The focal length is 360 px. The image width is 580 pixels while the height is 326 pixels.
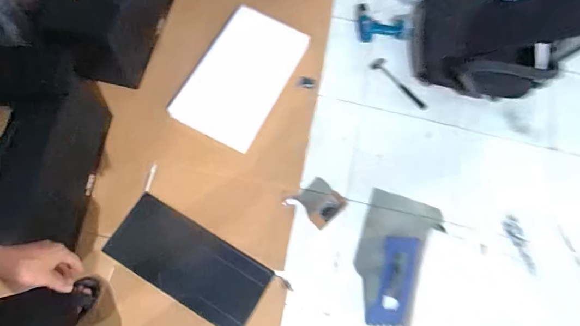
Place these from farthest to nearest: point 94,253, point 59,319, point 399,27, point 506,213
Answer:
1. point 399,27
2. point 506,213
3. point 94,253
4. point 59,319

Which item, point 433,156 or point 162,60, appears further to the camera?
point 162,60

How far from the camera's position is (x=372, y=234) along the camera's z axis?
4.068 feet

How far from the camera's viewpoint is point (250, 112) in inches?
53.40

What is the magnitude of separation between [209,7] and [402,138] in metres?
0.977

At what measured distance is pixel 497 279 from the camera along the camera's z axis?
1198 mm

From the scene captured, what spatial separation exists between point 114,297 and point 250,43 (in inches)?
39.85

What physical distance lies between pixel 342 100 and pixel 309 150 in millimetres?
241

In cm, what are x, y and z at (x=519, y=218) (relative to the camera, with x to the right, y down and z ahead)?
(83.2, 20.1, 130.5)

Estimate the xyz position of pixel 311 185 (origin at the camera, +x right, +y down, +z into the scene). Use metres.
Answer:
(0.078, 0.080, 1.302)

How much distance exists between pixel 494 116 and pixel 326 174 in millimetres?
685

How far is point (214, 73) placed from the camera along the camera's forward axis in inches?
53.50

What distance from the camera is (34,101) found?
1.083m

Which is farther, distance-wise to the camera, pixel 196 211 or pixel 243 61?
pixel 243 61

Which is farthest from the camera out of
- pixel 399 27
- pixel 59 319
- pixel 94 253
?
pixel 399 27

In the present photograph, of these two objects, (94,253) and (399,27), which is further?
(399,27)

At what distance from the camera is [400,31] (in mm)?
1477

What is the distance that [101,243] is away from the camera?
118.3cm

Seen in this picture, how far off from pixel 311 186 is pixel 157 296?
0.627 meters

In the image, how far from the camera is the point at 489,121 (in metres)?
1.370

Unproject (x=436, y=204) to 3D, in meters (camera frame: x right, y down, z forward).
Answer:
(0.530, 0.151, 1.298)

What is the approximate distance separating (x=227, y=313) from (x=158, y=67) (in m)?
1.029

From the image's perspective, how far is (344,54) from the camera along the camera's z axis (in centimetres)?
146.6
